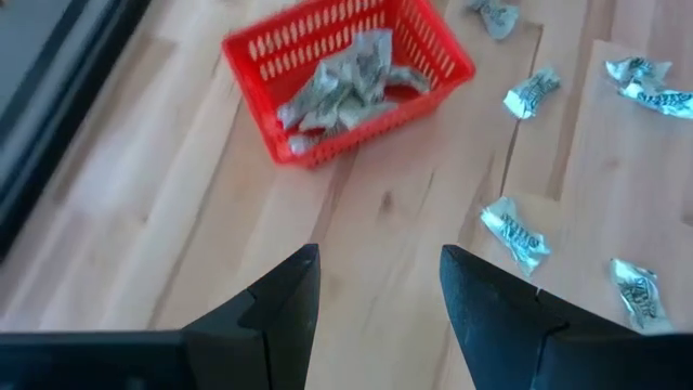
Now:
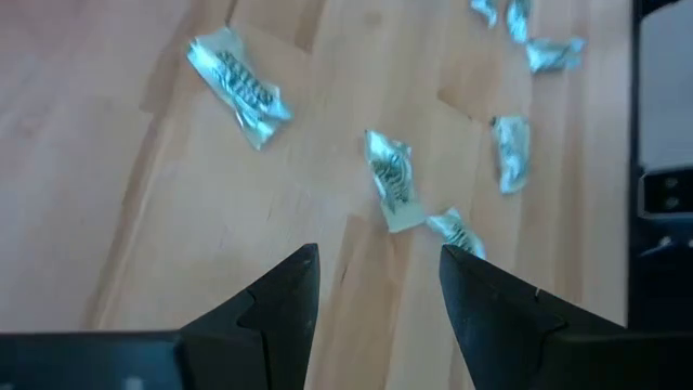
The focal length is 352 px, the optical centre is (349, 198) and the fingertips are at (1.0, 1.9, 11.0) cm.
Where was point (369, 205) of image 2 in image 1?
[619, 318]
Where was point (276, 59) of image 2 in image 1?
[536, 210]
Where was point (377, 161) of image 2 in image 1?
[623, 283]
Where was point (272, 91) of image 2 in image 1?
[538, 238]
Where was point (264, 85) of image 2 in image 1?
[532, 234]
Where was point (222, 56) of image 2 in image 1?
[504, 218]
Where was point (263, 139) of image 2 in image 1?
[531, 269]
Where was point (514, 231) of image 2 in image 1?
out of view
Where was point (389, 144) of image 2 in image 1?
[634, 270]
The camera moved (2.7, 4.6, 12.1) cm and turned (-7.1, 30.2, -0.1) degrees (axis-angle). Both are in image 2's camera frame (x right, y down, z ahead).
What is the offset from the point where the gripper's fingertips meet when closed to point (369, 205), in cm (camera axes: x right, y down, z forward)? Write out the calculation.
In image 1: (619, 318)
Lens distortion: small
Corrected for the turn = (619, 318) rotated by (7.1, -30.2, 0.1) degrees = (390, 252)
Shift in y = 252 - 205 = 47 px
Pixels from centre = 252 - 198 = 54 px
Depth = (focal length · move down - pixels from centre · move ahead) / shift = (352 · 4.6 - 54 · 12.1) / 47 = (1619.2 - 653.4) / 47 = 965.8 / 47 = 20.5 cm
Right of the camera = (x - centre x) · depth / focal length = (369 - 349) · 20.5 / 352 = 1.2 cm
Down from the camera = (y - centre y) · depth / focal length = (205 - 198) · 20.5 / 352 = 0.4 cm
From the fingertips = (right, down, depth) - fingertips = (1.2, 0.4, 20.5) - (1.0, 1.9, 11.0) = (0.2, -1.5, 9.5) cm
Between the fingers? no
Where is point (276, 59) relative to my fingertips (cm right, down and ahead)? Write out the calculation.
In image 1: (536, 210)
Lens distortion: small
Corrected for the turn = (536, 210) rotated by (7.1, -30.2, 0.1) degrees = (335, 167)
Shift in y = 167 - 59 = 108 px
Pixels from centre = 167 - 198 = -31 px
Depth = (focal length · move down - pixels from centre · move ahead) / shift = (352 · 4.6 - (-31) · 12.1) / 108 = (1619.2 - (-375.1)) / 108 = 1994.3 / 108 = 18.5 cm
Right of the camera = (x - centre x) · depth / focal length = (276 - 349) · 18.5 / 352 = -3.8 cm
Down from the camera = (y - centre y) · depth / focal length = (59 - 198) · 18.5 / 352 = -7.3 cm
From the fingertips = (right, down, depth) - fingertips = (-3.8, -7.3, 18.5) - (1.0, 1.9, 11.0) = (-4.8, -9.2, 7.5) cm
Between the fingers? no
